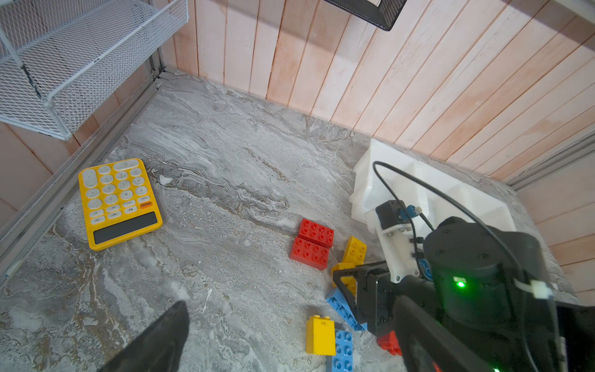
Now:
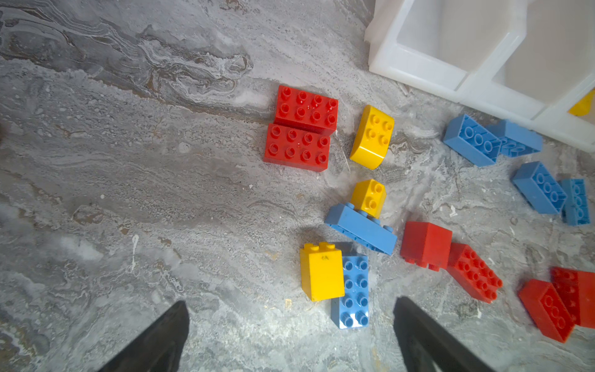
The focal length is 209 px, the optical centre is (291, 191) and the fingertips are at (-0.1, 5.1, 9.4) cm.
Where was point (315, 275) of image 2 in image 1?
[316, 335]
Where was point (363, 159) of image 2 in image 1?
[348, 267]
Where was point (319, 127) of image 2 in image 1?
[322, 243]
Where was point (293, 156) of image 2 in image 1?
[308, 257]
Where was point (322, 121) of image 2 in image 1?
[324, 240]
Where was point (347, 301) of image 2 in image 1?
[337, 363]
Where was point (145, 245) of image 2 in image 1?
[214, 297]
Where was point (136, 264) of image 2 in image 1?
[206, 308]
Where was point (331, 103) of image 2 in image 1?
[330, 231]
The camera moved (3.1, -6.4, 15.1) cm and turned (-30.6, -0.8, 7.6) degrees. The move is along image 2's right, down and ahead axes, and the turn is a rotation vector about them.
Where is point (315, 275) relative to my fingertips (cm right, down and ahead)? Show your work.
In image 1: (316, 335)
Lens distortion: small, but non-square pixels can throw off triangulation
Estimated depth: about 18.5 cm
Right of the camera: about 2.1 cm
Down from the camera: about 6.9 cm
Offset = (right, down, depth) - fingertips = (2.1, 6.9, 18.5) - (-0.1, 5.1, 9.4) = (2.2, 1.8, 9.1) cm
Would closing now pinch that exact spot? no
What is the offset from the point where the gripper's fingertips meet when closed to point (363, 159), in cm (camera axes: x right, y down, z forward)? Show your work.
In image 1: (348, 267)
Lens distortion: small, but non-square pixels can throw off triangulation
Estimated depth: about 23.3 cm
Right of the camera: about 8.1 cm
Down from the camera: about -3.4 cm
Offset = (right, down, depth) - fingertips = (8.1, -3.4, 23.3) - (-0.1, 5.1, 9.4) = (8.2, -8.5, 13.9) cm
Would closing now pinch that exact spot? no
